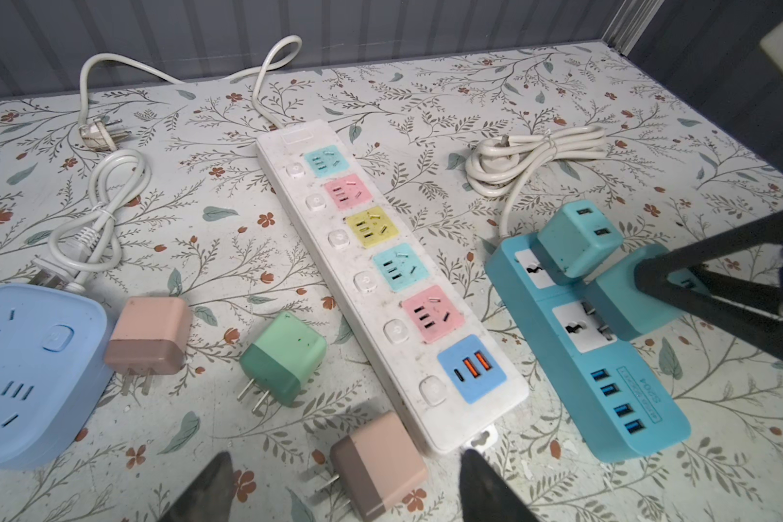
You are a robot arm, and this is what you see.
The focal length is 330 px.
Input: If this image had been mistakenly mirrored left-to-right, on which side of the white power strip would the teal socket block near column 282, row 358 appear, left or right?
Output: right
Input: If this image were projected onto a thin translucent screen, which side of the white power strip would the teal socket block near column 282, row 358 seem to be on, left or right, to someone standing beside the projector?
Output: left
